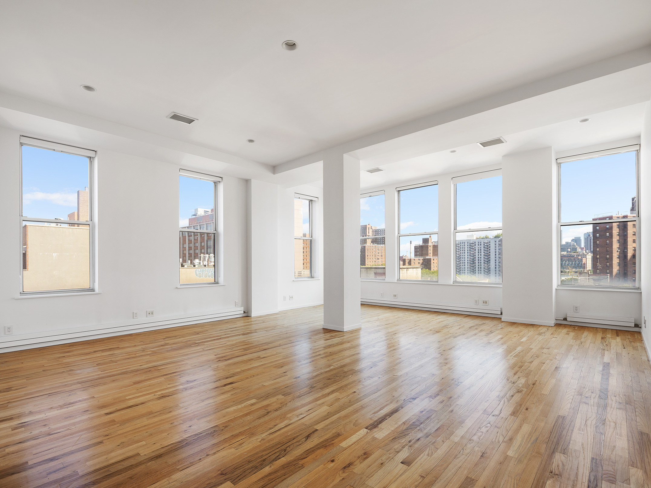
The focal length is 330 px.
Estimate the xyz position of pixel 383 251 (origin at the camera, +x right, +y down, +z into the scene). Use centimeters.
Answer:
(146, 18, 841)

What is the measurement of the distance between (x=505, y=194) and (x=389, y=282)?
3.22 m

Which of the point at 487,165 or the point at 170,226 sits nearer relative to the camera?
the point at 170,226

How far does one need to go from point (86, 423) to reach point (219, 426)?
937mm

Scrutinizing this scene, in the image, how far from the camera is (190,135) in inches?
193

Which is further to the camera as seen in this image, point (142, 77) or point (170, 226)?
point (170, 226)

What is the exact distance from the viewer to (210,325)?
19.1ft

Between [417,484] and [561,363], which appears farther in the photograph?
[561,363]

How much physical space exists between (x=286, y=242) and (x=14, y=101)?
499 cm

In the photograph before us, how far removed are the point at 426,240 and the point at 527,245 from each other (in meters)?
2.22

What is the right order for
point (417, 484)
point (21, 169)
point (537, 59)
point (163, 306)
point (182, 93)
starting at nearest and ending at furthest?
point (417, 484)
point (537, 59)
point (182, 93)
point (21, 169)
point (163, 306)

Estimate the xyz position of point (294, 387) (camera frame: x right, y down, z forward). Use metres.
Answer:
(-0.27, 1.25, 2.90)

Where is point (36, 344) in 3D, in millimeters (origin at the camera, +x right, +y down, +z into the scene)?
(-3757, 1300, 4320)

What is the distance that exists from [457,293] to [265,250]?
13.6ft

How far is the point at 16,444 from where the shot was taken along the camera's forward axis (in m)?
2.02

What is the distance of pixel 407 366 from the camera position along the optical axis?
135 inches

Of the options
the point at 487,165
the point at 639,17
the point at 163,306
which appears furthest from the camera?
the point at 487,165

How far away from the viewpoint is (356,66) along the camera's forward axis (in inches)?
125

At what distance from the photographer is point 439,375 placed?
317cm

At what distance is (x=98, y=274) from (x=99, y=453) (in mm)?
3669

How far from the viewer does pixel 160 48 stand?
2.88 meters

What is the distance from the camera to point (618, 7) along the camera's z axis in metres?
2.40

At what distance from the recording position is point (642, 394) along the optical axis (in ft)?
8.89
